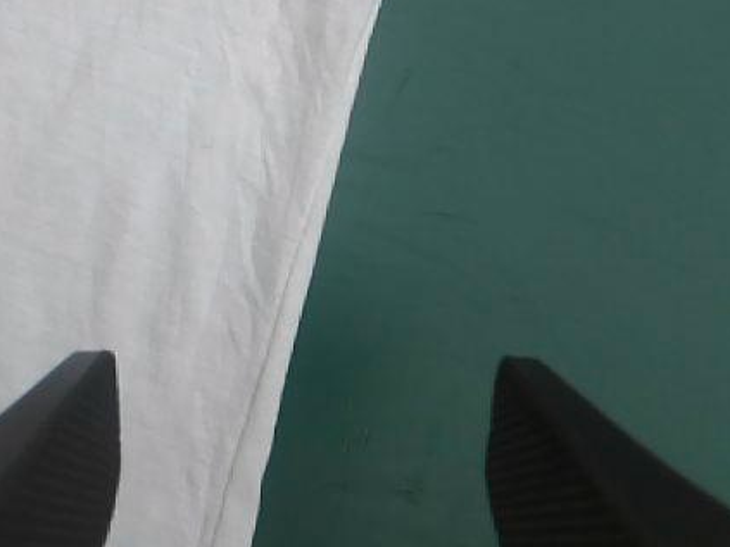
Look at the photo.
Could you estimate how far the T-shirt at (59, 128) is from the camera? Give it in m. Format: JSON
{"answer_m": 0.258}
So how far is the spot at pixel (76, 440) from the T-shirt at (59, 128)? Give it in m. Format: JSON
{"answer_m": 0.181}
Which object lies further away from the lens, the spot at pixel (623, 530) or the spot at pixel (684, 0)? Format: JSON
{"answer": "spot at pixel (684, 0)"}
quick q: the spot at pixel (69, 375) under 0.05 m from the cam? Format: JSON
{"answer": false}
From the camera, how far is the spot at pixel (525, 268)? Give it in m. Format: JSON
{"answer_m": 0.279}
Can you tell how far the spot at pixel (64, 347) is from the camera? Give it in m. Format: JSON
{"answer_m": 0.254}
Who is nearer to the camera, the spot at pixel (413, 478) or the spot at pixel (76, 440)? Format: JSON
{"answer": "spot at pixel (76, 440)"}
